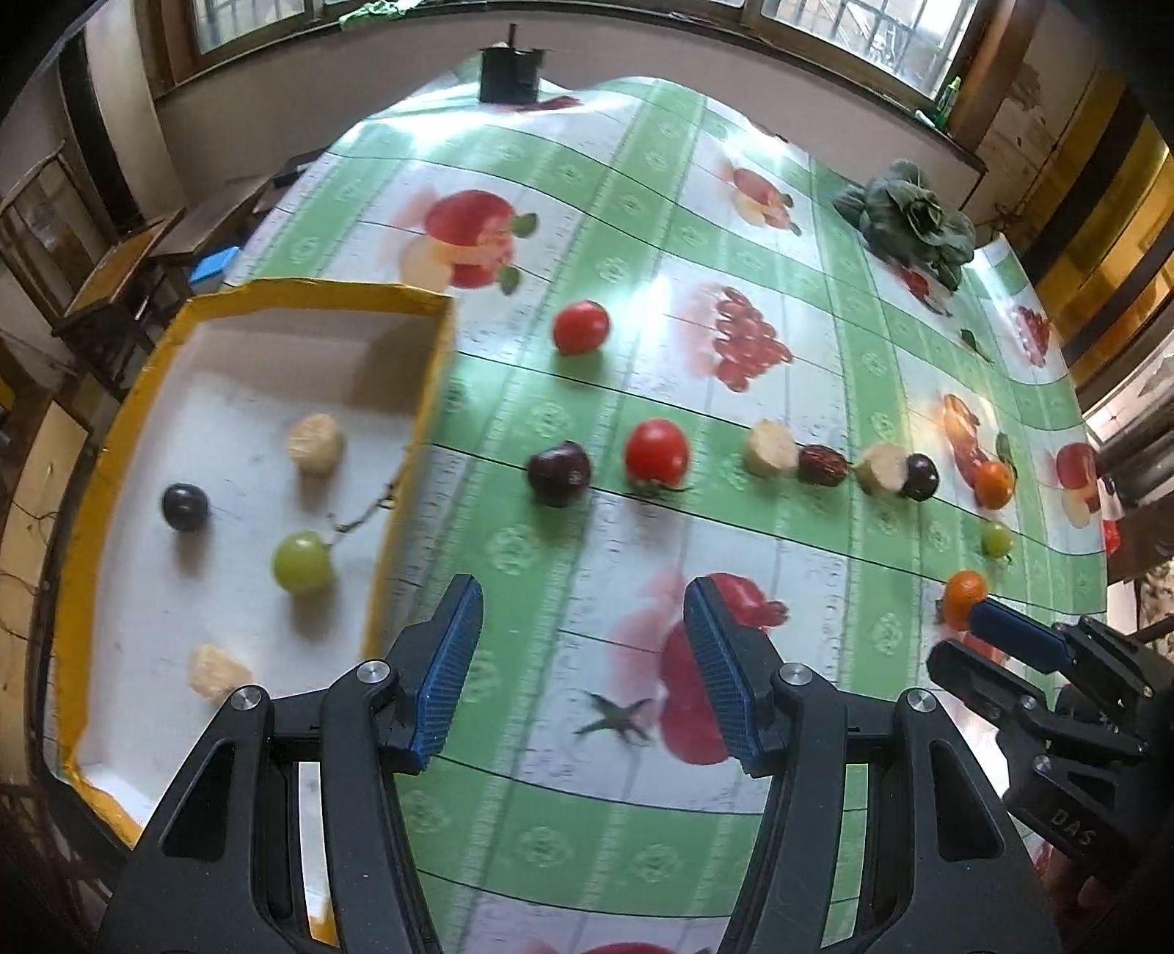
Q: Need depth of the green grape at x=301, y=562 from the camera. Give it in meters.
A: 0.155 meters
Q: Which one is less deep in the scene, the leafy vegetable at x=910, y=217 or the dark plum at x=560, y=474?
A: the dark plum
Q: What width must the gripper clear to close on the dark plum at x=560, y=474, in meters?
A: 0.028 meters
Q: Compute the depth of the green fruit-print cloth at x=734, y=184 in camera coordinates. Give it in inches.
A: 13.2 inches
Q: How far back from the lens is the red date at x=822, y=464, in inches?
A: 8.4 inches
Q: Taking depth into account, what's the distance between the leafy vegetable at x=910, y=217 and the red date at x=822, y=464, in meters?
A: 0.358 meters
